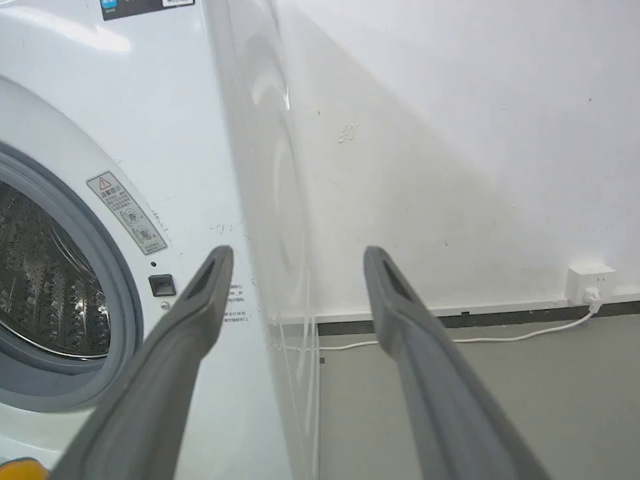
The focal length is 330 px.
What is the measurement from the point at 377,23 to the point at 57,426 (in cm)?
86.9

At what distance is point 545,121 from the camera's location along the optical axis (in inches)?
29.53

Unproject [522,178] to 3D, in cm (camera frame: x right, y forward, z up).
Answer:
(44.8, 77.3, 13.6)

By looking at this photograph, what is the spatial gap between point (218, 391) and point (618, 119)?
96.3 centimetres

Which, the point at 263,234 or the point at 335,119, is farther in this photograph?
the point at 335,119

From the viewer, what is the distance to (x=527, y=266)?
2.693ft

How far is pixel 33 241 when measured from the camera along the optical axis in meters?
0.504

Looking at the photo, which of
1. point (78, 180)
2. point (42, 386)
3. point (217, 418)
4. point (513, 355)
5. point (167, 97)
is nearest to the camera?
point (167, 97)

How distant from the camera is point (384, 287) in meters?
0.100

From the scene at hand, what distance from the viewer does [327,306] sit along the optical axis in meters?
0.878

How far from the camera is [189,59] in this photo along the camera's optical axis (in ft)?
0.745

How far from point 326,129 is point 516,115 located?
0.403 metres

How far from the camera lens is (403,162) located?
2.517 ft

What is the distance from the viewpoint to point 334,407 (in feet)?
2.252

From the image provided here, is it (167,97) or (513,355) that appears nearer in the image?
(167,97)

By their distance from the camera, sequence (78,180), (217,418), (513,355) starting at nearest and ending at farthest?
(78,180)
(217,418)
(513,355)

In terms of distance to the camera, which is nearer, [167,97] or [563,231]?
[167,97]

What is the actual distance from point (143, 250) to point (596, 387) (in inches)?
35.02

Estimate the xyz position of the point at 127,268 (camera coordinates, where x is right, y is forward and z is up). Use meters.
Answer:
(-0.187, 0.304, -0.027)

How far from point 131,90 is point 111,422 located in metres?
0.249

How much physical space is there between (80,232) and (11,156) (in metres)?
0.088

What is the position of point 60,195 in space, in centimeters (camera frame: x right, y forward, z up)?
(-23.3, 27.8, 4.1)

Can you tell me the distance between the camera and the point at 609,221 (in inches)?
32.29
